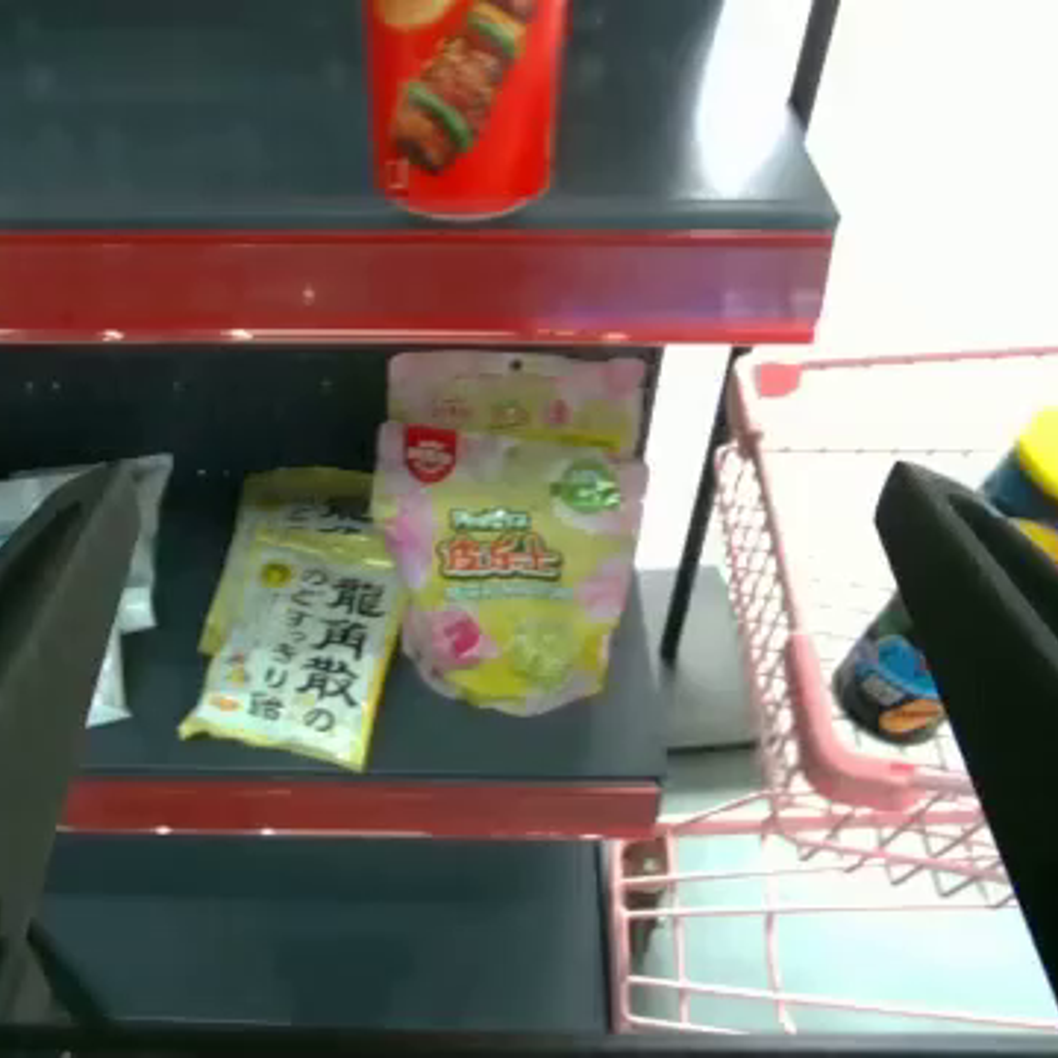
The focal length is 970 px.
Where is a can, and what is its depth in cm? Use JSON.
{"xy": [462, 54], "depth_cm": 30.8}
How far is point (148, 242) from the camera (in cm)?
35.1
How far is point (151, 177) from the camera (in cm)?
37.5
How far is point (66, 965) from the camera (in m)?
0.966
